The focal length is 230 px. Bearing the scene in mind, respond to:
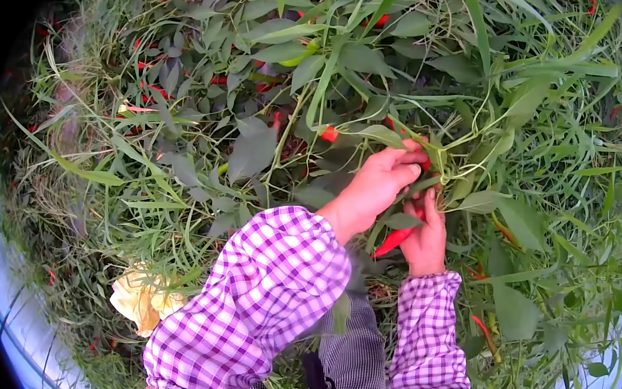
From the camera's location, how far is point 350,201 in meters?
0.231

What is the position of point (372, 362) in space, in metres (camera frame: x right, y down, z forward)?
(0.129, 0.376, 0.411)

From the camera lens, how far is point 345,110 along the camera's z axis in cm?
40.0

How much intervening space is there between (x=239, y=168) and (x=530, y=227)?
1.183 ft

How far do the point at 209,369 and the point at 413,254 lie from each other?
30.5 centimetres

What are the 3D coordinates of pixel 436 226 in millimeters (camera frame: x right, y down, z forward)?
(177, 45, 296)

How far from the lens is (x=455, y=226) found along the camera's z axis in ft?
1.330

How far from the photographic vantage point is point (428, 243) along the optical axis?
0.300m

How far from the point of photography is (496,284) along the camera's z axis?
0.163 meters

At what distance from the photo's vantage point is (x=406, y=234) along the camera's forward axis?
1.100 feet

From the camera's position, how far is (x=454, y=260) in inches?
16.43

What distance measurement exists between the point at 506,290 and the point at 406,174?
171 mm

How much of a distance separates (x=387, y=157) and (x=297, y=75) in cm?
14.4

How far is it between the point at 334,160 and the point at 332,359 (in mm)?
444

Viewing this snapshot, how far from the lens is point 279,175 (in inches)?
20.18

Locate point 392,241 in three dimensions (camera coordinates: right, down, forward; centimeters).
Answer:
(12.6, 7.3, 34.3)

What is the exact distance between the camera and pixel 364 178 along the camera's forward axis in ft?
0.785
